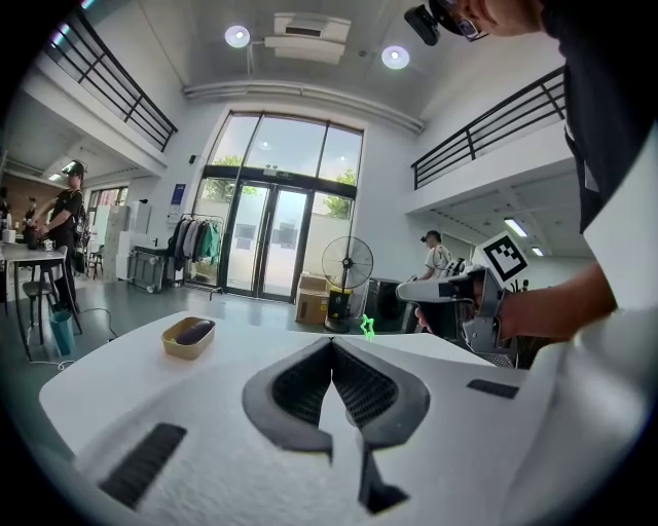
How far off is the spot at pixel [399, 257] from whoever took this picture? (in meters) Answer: The camera is 3.360 m from the spot at pixel [399, 257].
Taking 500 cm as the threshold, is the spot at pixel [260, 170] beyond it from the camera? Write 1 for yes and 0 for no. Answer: 0
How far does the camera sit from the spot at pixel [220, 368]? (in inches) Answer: Estimated at 11.5 in.
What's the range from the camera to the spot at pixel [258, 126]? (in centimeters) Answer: Estimated at 294.0 cm.
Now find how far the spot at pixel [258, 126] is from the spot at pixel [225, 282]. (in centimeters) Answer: My estimate is 383.6 cm.
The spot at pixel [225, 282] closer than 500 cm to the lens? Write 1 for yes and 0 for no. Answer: 1
